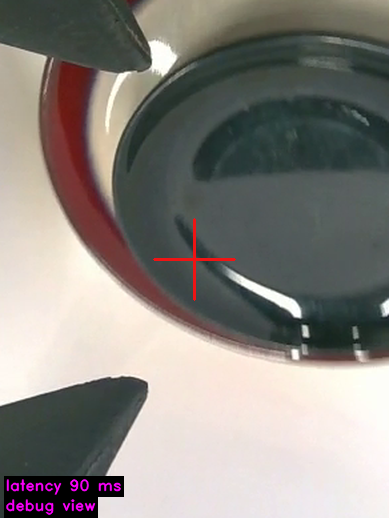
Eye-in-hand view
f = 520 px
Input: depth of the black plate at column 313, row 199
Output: 190 millimeters
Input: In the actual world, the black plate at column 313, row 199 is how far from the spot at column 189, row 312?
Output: 87 millimeters
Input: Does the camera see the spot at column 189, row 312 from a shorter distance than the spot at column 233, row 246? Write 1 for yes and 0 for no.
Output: 0
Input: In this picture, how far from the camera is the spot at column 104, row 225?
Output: 239 millimeters
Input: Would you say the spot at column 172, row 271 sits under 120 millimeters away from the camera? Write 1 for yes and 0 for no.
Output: 0
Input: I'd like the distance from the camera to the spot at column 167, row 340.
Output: 346 millimeters
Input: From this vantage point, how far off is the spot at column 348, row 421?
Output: 296 millimeters
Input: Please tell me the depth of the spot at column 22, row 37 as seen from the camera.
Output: 121 millimeters
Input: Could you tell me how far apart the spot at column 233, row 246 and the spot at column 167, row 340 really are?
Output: 148 millimeters
